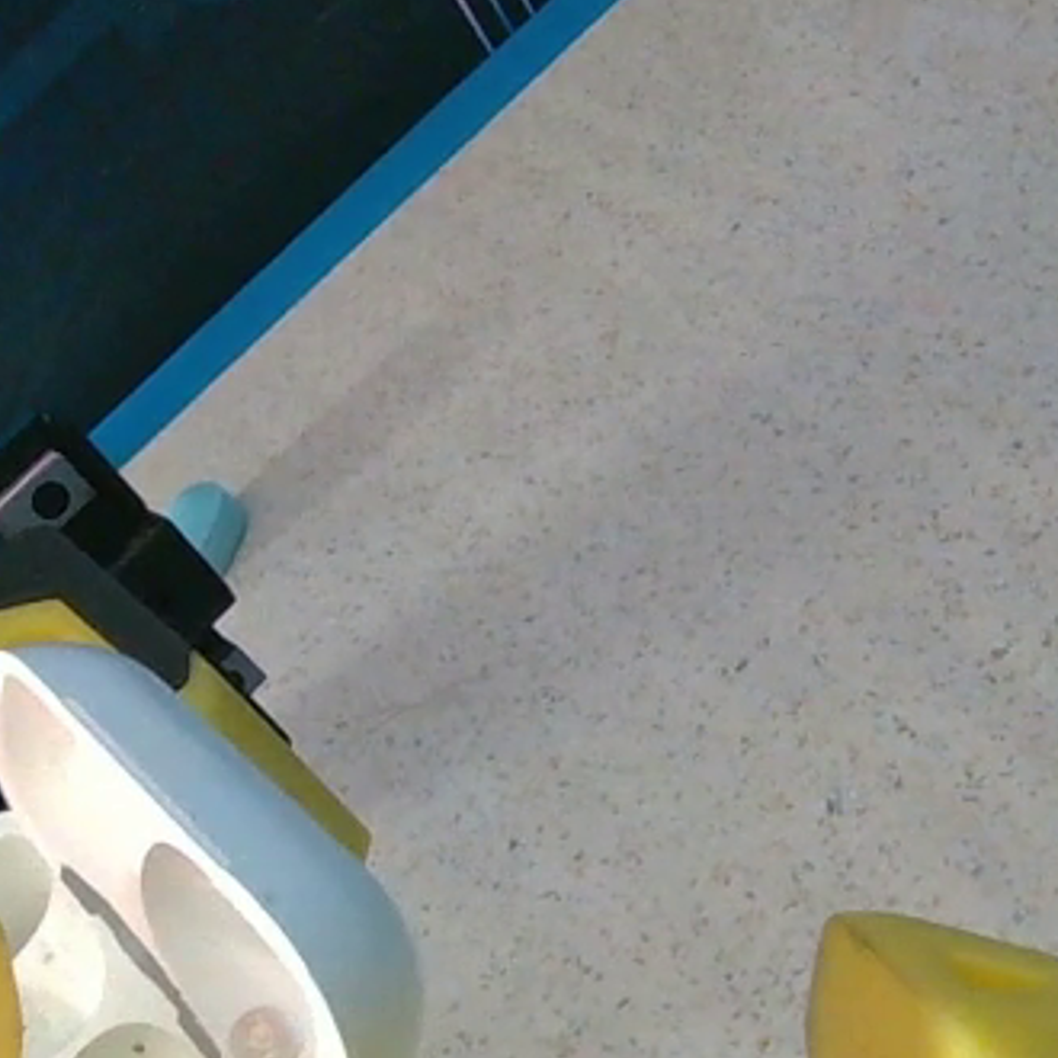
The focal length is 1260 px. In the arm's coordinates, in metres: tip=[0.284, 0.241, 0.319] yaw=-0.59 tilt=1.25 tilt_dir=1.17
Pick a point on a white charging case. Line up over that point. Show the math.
White charging case: at (219, 989)
Going straight down, the gripper lands at: (411, 979)
Error right in the picture ≈ -0.020 m
Error up in the picture ≈ 0.005 m
Picture right, in the arm's axes = (cos(yaw), sin(yaw)) = (cos(-0.59), sin(-0.59)) = (0.831, -0.556)
Picture up, in the arm's axes = (-sin(yaw), cos(yaw)) = (0.556, 0.831)
Move = error right · picture right + error up · picture up = -0.020 · (0.831, -0.556) + 0.005 · (0.556, 0.831) = (-0.014, 0.015) m
Target = tip + move = (0.284, 0.241) + (-0.014, 0.015) = (0.270, 0.256) m
Length of the move = √((-0.014)² + 0.015²) = 0.021 m
Lined up before the move (within 0.02 m)? 0.021 ≥ 0.02, so no
